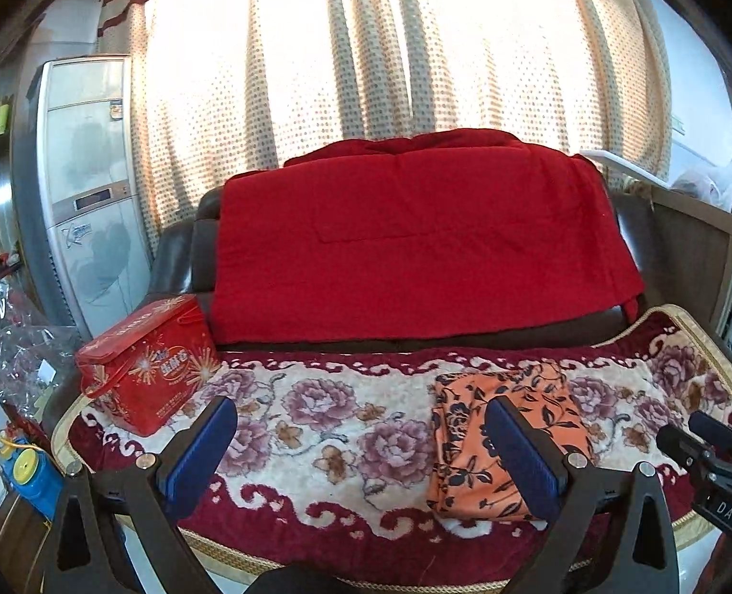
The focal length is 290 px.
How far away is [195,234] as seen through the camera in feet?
2.698

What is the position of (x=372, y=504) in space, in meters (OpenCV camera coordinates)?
(0.010, 0.268, 0.312)

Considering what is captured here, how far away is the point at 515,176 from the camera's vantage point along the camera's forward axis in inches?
24.35

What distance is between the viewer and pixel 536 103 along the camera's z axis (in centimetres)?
70.6

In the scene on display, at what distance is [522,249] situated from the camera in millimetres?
619

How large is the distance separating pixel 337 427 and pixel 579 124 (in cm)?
117.1

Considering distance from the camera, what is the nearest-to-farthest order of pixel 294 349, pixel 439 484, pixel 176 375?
pixel 439 484 → pixel 176 375 → pixel 294 349

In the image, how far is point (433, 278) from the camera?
0.643m

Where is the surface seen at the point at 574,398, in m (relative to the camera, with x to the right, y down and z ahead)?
(0.374, 0.174, 0.403)

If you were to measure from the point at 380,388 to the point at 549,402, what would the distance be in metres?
0.300

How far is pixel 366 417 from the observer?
46.3cm

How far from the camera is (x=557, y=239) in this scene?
0.603 meters

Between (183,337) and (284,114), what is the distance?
91.6 centimetres

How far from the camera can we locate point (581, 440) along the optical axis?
0.885 ft

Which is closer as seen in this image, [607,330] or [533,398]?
[533,398]

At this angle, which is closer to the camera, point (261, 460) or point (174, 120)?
point (261, 460)

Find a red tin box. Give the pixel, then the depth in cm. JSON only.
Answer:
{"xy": [150, 362], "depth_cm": 43.6}

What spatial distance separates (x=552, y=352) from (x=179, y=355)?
0.806m
